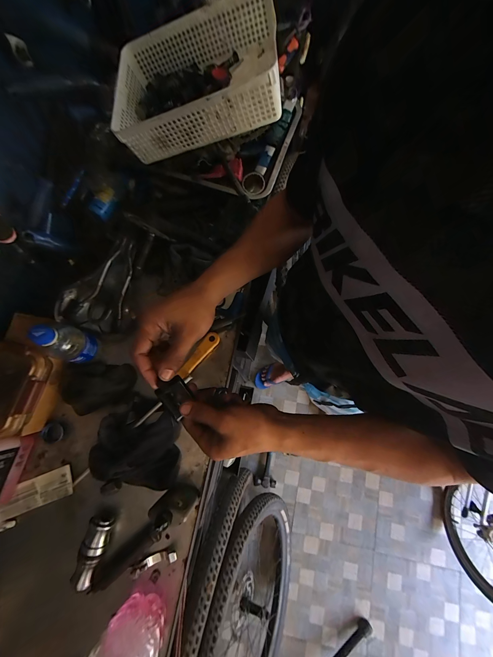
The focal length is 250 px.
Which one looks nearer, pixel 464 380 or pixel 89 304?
pixel 464 380

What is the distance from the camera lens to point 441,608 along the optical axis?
105.3 centimetres

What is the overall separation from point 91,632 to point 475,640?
1554 millimetres

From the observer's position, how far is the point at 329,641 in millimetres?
1030

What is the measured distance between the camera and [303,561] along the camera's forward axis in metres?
1.107

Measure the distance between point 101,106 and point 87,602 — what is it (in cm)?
91.9

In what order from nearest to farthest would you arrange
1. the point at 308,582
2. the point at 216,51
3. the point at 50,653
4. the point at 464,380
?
the point at 464,380, the point at 50,653, the point at 216,51, the point at 308,582

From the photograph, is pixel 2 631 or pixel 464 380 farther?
pixel 2 631

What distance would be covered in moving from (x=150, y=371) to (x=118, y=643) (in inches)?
16.39

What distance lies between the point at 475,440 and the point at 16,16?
706mm

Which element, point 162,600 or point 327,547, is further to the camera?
point 327,547

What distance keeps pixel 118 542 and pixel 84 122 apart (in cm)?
80.9

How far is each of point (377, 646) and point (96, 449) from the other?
4.823ft

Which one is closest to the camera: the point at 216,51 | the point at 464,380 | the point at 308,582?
the point at 464,380

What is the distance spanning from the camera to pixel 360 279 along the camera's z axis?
0.225 meters

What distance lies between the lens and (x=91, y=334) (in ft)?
1.707

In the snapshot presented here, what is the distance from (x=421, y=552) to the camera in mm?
1109

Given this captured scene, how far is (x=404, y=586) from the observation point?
106.7cm

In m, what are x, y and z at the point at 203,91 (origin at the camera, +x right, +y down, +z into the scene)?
(-0.087, -0.496, 0.541)

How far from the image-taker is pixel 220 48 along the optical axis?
54.4 cm

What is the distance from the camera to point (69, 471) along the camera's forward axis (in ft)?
1.588

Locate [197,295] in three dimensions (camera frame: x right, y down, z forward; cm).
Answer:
(-5.9, -4.0, 31.2)

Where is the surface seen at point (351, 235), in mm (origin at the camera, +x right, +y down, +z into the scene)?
(89, -78, 213)
